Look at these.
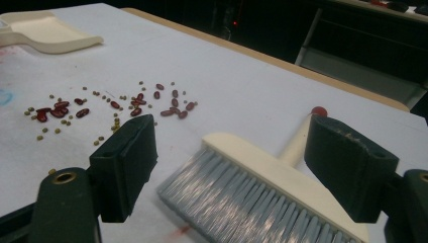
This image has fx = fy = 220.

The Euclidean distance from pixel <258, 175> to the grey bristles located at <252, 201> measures 1.0 inches.
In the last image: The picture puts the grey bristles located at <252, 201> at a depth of 7.6 inches.
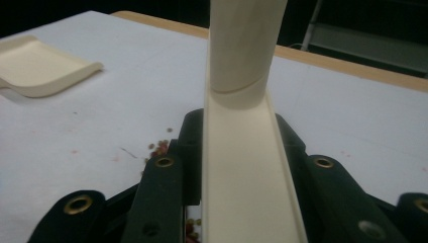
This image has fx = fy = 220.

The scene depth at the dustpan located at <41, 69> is 12.7 inches.
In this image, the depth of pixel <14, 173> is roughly 7.6 inches.
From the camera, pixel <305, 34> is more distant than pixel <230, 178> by 57.1 inches.
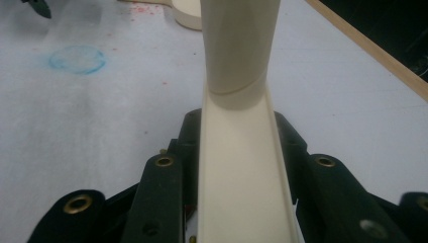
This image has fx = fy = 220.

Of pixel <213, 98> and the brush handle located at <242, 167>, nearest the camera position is the brush handle located at <242, 167>.
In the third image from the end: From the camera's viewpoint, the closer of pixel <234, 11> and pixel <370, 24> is pixel <370, 24>.
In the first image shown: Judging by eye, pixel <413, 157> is 11.6 inches from the camera.
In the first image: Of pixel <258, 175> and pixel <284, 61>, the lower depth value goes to pixel <258, 175>.
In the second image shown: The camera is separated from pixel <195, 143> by 3.3 inches.
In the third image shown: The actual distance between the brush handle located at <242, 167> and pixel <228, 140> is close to 0.5 inches.
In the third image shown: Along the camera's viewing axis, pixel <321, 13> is 16.9 inches out.
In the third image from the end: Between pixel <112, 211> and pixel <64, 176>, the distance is 0.7 inches.
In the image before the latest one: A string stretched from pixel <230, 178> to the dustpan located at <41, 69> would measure 14.7 inches.
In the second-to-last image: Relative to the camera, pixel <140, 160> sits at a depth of 8.3 inches.
